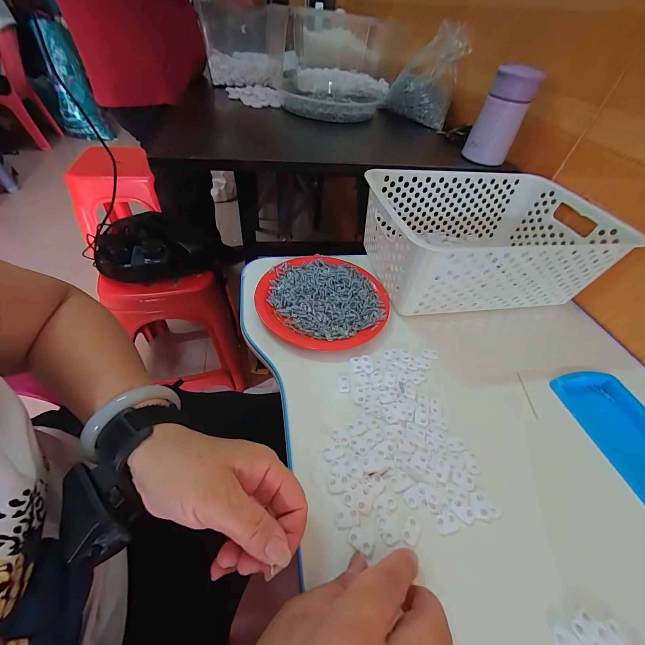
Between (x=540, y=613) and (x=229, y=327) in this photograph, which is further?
(x=229, y=327)

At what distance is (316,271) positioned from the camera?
396 millimetres

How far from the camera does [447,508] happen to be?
23.1cm

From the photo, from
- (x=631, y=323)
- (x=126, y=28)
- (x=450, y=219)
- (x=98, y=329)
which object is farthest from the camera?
(x=126, y=28)

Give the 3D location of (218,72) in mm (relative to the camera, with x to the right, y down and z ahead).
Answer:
(-248, -594, 684)

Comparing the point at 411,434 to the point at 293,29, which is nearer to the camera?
the point at 411,434

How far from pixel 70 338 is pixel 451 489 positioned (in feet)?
1.14

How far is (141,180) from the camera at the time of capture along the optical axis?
946mm

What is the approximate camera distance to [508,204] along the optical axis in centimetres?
47.6

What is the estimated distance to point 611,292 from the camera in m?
0.38

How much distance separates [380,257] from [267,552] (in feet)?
1.10

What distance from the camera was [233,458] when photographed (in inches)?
7.37

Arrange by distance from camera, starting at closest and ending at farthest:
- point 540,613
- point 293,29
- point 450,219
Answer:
point 540,613 → point 450,219 → point 293,29

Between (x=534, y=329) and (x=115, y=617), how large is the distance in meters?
0.52

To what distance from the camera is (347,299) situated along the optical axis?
0.37 meters

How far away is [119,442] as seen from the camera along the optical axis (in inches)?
7.56

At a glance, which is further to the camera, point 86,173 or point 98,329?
point 86,173

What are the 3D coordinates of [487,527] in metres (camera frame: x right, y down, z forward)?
(0.128, 0.160, 0.224)

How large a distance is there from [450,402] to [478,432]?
0.117 ft

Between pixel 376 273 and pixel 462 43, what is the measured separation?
1.795 ft

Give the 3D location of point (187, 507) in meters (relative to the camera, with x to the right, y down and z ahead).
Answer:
(-0.077, 0.106, 0.166)

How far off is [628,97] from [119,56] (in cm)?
84.5

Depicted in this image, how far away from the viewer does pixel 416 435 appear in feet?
0.88
